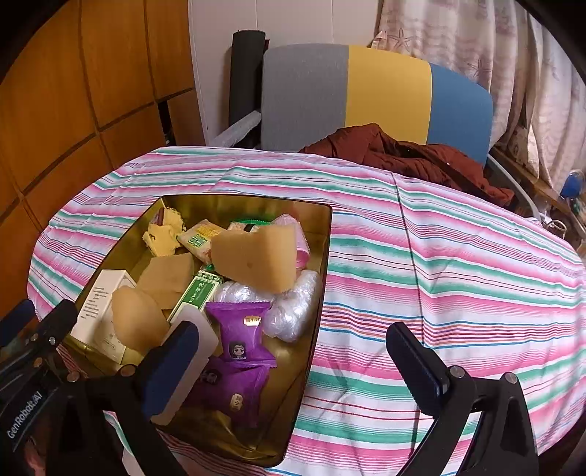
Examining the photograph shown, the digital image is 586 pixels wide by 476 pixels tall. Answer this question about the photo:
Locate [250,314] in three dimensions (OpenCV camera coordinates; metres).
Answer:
(-0.034, 0.049, 0.183)

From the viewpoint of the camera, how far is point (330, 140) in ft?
1.865

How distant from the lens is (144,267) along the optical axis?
0.277 metres

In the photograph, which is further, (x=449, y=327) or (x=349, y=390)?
(x=449, y=327)

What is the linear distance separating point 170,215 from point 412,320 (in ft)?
1.079

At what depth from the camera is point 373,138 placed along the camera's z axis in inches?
21.42

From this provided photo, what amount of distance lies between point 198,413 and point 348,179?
0.426m

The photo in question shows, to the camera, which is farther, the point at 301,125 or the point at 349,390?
the point at 301,125

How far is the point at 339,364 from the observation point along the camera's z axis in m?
0.187

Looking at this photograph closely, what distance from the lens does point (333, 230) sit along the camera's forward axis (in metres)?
0.309

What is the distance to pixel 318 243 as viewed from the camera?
28.4 cm

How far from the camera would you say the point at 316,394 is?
170mm

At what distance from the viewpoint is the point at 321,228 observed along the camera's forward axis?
0.938ft

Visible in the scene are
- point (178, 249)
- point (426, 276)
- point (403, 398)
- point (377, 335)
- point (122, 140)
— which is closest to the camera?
point (403, 398)

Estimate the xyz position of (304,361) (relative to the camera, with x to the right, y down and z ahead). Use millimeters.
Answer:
(12, 97, 193)

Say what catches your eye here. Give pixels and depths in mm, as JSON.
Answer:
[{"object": "counter", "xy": [440, 256], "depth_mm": 276}]

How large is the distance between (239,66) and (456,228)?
1.141 m

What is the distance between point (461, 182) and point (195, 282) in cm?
67.2
